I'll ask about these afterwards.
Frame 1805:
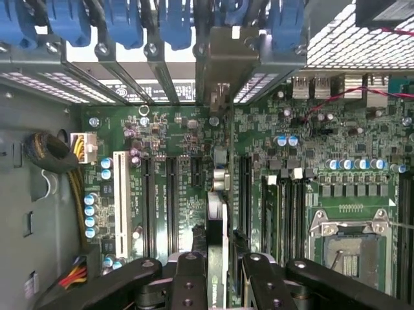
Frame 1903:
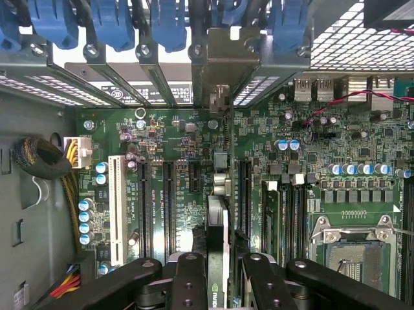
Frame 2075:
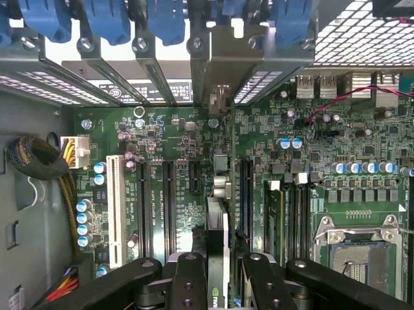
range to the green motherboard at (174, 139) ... 20.4 cm
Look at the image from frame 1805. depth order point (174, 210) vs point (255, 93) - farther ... point (174, 210)
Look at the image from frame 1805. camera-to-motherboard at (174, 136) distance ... 21.6 cm
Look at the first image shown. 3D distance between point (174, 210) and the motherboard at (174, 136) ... 6.3 cm
